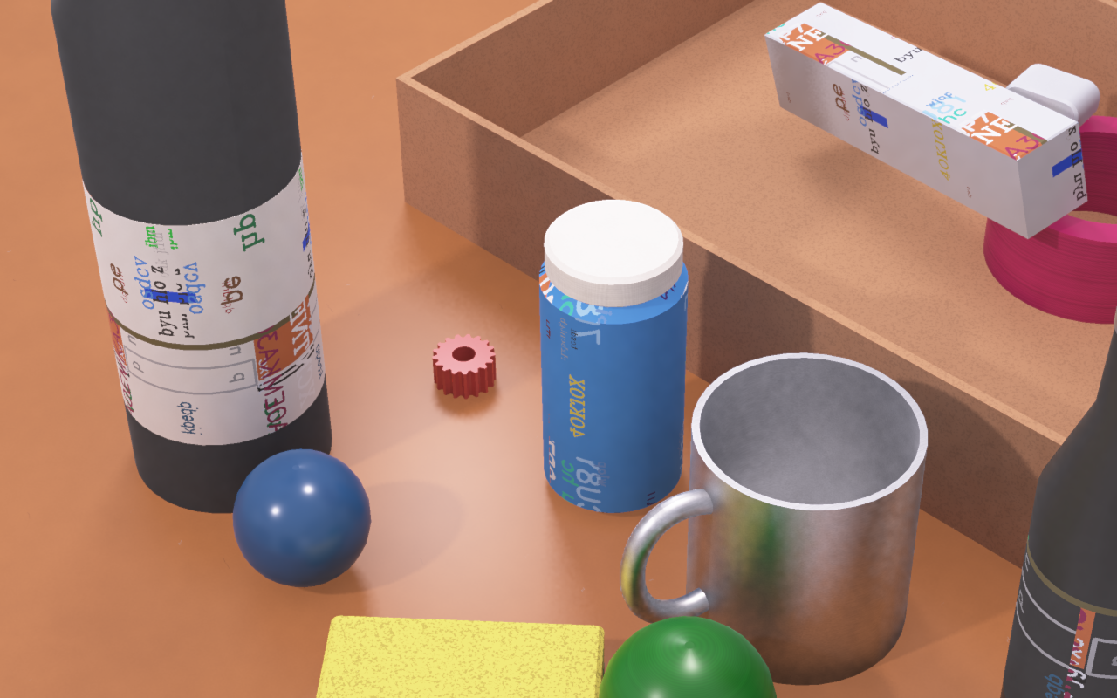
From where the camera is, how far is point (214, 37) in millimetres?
804

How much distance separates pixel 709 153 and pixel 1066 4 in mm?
200

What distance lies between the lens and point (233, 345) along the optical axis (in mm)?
892

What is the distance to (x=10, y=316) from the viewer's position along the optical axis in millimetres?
1056

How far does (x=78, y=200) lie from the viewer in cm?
112.8

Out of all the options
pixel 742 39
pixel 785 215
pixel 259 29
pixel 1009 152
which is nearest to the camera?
pixel 259 29

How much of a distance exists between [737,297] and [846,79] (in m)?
0.159

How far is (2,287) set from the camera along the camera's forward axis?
107.3 centimetres

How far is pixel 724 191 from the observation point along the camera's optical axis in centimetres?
112.1

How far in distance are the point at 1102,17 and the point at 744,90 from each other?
7.58 inches

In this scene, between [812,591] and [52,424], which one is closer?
[812,591]

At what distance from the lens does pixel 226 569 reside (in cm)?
92.3

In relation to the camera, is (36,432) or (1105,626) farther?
(36,432)

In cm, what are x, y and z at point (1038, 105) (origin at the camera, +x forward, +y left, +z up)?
(100.3, -21.9, 11.2)

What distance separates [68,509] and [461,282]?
0.228 m

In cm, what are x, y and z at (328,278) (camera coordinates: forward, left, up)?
(107.5, 11.3, 3.4)

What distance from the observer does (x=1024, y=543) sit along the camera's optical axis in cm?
90.8
